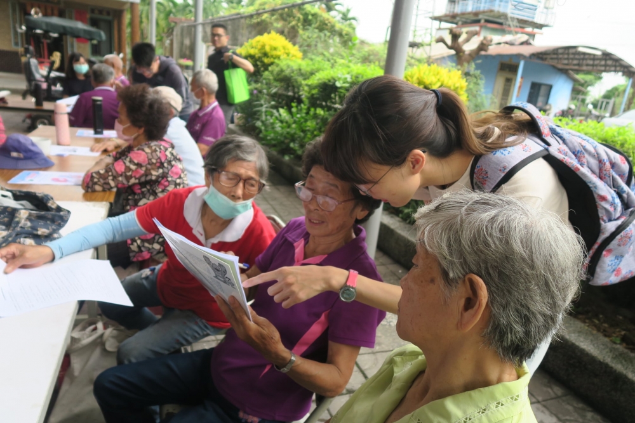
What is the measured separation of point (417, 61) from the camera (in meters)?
8.83

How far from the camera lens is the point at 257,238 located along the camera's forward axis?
6.89ft

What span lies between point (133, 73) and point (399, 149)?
6121 mm

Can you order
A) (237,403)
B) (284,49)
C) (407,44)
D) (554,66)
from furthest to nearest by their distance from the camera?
(554,66)
(284,49)
(407,44)
(237,403)

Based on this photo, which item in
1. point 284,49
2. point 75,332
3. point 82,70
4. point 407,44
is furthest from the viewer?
point 284,49

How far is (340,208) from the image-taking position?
1.64 metres

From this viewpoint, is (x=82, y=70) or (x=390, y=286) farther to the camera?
(x=82, y=70)

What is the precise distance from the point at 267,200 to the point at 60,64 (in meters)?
16.7

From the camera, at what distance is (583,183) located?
60.5 inches

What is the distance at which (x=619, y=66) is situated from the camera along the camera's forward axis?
9164 mm

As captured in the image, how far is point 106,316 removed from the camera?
233cm

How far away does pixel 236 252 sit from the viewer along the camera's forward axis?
6.86ft

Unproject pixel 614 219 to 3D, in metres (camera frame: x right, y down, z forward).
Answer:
(1.09, 0.03, 1.62)

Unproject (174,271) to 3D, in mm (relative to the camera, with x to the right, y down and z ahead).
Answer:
(-704, 295, 2174)

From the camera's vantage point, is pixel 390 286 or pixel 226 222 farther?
pixel 226 222

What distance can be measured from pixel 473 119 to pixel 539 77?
45.7 feet

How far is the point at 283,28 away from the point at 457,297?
697 inches

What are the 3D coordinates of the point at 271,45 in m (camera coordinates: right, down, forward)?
(-1.06, -3.82, 10.11)

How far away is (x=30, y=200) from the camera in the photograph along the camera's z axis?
213 cm

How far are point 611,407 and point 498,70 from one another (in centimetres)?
1288

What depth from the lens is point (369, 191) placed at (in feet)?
5.02

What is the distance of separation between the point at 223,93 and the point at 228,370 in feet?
18.1

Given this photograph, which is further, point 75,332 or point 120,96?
point 120,96
